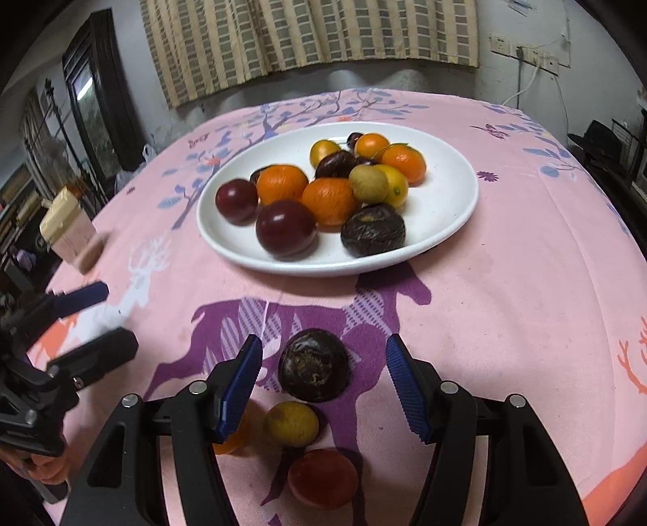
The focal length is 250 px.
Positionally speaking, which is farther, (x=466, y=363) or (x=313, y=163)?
(x=313, y=163)

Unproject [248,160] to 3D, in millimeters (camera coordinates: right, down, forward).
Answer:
(-91, -136, 264)

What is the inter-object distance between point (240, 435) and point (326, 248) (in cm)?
13.3

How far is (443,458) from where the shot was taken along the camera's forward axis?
0.04 m

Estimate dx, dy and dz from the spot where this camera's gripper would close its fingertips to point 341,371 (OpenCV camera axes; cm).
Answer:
(0.7, 0.9, -1.7)

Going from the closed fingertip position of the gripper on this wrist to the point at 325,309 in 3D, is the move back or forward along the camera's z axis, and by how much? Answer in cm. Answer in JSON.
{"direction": "forward", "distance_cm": 2.2}

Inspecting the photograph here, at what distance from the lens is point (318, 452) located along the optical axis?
0.284 ft

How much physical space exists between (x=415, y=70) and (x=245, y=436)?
1119mm

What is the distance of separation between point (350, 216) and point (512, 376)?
14.6 cm

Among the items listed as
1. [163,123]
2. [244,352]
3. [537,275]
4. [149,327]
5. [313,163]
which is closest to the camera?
[244,352]

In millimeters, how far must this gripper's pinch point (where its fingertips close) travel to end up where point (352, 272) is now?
41

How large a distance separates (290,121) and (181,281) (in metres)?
0.37

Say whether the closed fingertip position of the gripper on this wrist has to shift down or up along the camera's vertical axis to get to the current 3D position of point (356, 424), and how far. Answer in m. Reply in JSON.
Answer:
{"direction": "down", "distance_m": 0.038}

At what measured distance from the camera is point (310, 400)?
0.11 meters

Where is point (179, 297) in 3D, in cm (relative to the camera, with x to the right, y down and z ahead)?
(-12.0, 1.8, 17.9)

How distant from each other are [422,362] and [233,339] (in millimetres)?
116

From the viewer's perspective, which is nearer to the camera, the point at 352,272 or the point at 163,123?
the point at 352,272

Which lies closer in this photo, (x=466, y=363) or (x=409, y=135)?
(x=466, y=363)

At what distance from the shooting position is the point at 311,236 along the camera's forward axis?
16.2 cm

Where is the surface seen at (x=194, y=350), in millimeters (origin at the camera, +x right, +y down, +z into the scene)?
(-89, 51, 149)

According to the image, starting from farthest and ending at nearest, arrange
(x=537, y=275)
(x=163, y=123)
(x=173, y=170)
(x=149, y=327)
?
(x=163, y=123)
(x=173, y=170)
(x=149, y=327)
(x=537, y=275)

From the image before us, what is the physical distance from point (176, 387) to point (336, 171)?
19.8 cm

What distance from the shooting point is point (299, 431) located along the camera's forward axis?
9.3 centimetres

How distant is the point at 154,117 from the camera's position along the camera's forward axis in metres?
1.01

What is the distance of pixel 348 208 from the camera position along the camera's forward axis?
0.547 ft

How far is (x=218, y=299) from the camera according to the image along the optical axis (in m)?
0.17

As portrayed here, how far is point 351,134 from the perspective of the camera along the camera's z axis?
0.26 metres
